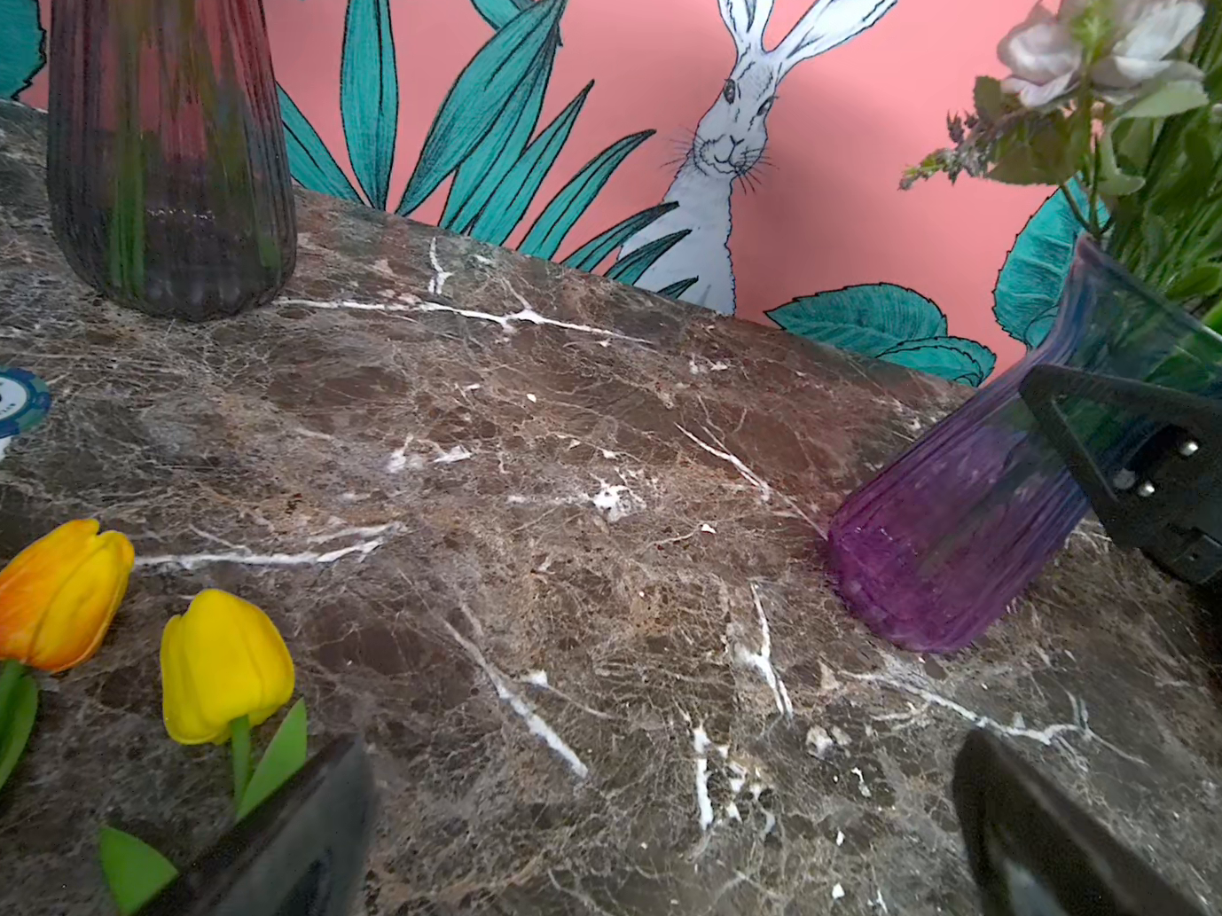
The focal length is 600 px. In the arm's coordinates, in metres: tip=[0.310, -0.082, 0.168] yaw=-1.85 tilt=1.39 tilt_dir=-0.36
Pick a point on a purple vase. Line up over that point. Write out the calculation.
Purple vase: at (946, 554)
Going straight down, the gripper lands: below the image
Gap right in the image ≈ 0.199 m
Gap up in the image ≈ 0.164 m
Image right, in the arm's axes = (cos(yaw), sin(yaw)) = (cos(-1.85), sin(-1.85)) = (-0.276, -0.961)
Image up, in the arm's axes = (-sin(yaw), cos(yaw)) = (0.961, -0.276)
Move = gap right · image right + gap up · image up = 0.199 · (-0.276, -0.961) + 0.164 · (0.961, -0.276) = (0.103, -0.237) m
New position = tip + move = (0.310, -0.082) + (0.103, -0.237) = (0.413, -0.319) m
Length of the move = √(0.103² + (-0.237)²) = 0.258 m
Lined up before moving (within 0.02 m)? 0.258 ≥ 0.02, so no
